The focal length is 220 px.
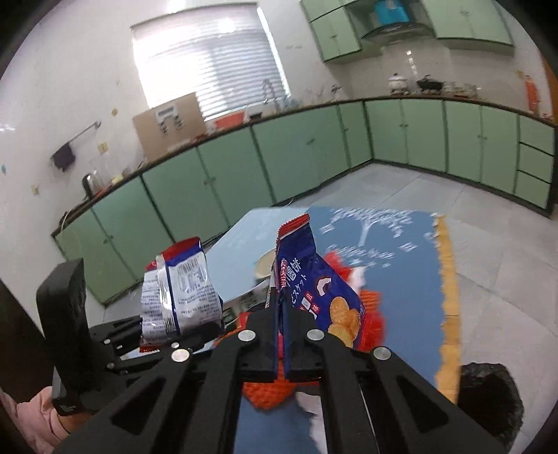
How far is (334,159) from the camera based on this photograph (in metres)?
1.923

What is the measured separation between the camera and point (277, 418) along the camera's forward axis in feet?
0.604

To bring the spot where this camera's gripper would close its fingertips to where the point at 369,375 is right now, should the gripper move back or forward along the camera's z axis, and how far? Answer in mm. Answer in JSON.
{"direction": "back", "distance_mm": 68}

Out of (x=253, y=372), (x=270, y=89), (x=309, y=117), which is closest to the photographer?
(x=253, y=372)

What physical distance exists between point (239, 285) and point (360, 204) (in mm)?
1385

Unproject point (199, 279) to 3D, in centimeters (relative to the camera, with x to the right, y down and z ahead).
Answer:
(-7.3, 3.8, 18.5)

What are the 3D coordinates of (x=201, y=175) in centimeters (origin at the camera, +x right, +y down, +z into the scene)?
(-55.4, -44.3, 140.3)

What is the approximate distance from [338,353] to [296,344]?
1.7cm

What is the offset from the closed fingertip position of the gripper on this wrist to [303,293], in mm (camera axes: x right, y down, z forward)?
(15, 0, 7)

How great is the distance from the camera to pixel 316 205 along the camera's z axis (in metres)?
1.717

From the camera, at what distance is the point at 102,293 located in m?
1.254

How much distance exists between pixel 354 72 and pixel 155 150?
265.9 centimetres

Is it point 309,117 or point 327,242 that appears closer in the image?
point 327,242

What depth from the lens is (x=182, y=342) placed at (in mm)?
154

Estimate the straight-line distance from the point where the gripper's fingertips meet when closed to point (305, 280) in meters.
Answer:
0.023

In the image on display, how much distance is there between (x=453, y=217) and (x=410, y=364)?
54.26 inches

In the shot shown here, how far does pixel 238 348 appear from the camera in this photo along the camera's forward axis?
0.234 feet

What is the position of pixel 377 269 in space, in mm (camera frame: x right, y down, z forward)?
(167, 53, 338)

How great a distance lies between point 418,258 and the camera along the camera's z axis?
12.71 inches

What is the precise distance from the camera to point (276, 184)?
5.677 ft

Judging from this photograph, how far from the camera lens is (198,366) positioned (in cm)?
6.5

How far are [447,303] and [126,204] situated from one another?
164.3 centimetres

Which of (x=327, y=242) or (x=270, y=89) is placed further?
(x=270, y=89)

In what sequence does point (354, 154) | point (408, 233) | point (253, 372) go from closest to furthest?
point (253, 372)
point (408, 233)
point (354, 154)

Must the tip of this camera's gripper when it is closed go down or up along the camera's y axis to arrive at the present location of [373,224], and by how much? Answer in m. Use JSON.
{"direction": "up", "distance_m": 0.066}

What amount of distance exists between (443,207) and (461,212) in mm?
154

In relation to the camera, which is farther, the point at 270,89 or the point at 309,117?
the point at 270,89
